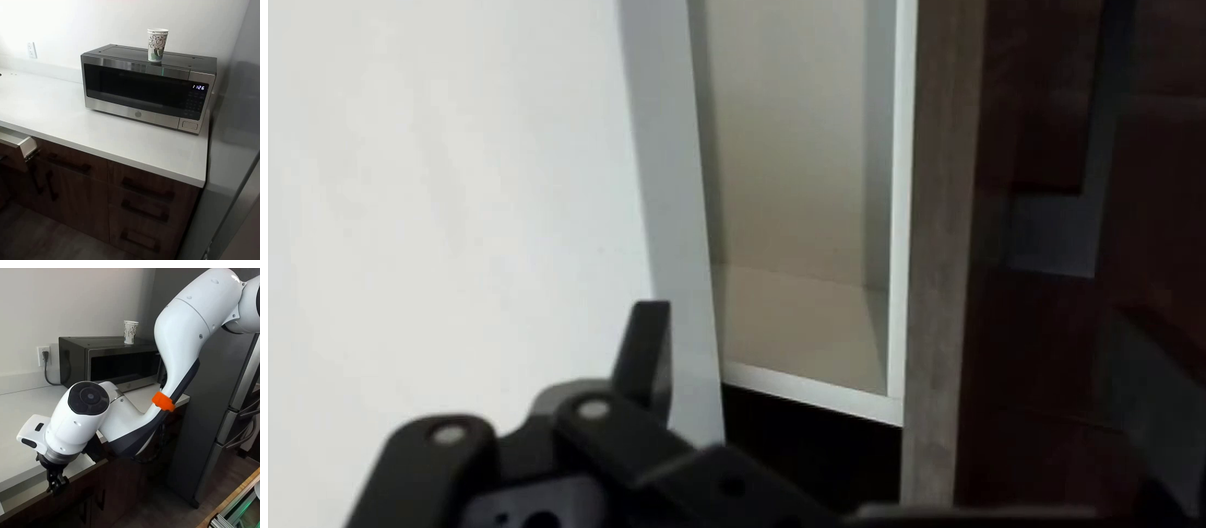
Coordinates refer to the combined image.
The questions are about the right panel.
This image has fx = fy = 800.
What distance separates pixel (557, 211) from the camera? around 10.3 inches
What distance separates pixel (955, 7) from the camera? around 8.6 inches
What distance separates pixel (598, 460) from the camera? around 4.1 inches
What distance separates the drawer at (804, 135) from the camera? around 15.3 inches
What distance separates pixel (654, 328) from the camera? around 5.6 inches
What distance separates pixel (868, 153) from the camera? around 14.9 inches
